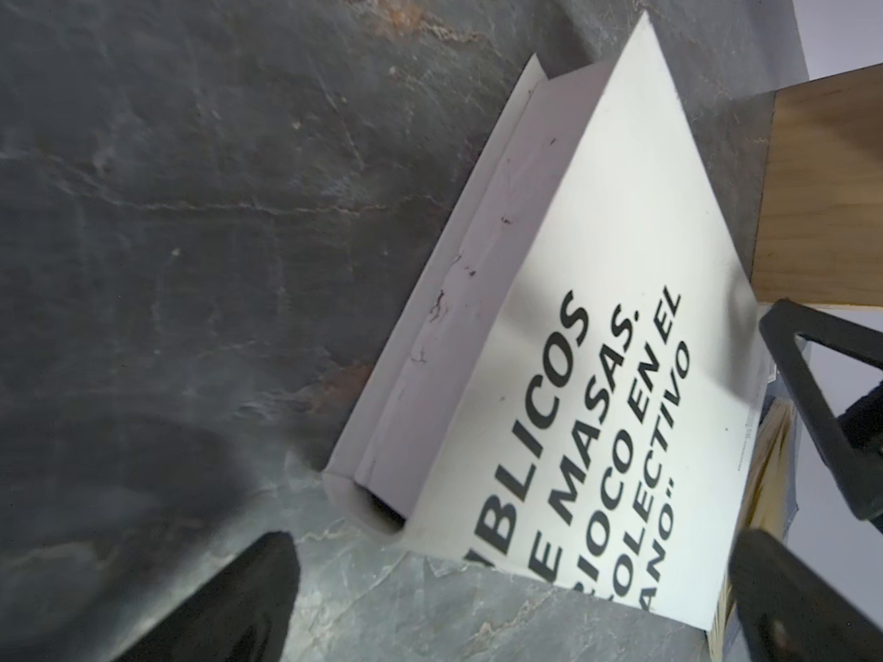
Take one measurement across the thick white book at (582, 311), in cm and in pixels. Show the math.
Actual size ≈ 15.9 cm
Edges: (512, 571), (656, 40)
Apparent size = sqrt((656 - 512)^2 + (571 - 40)^2) = 550 px
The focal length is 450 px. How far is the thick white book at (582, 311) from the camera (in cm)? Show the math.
Distance = focal length * actual size / apparent size = 450 * 15.9 / 550 = 13.0 cm
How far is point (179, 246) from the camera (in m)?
0.095
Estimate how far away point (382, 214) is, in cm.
12.9
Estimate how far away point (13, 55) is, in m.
0.077
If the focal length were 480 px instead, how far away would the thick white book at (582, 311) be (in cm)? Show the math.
Distance = focal length * actual size / apparent size = 480 * 15.9 / 550 = 13.9 cm
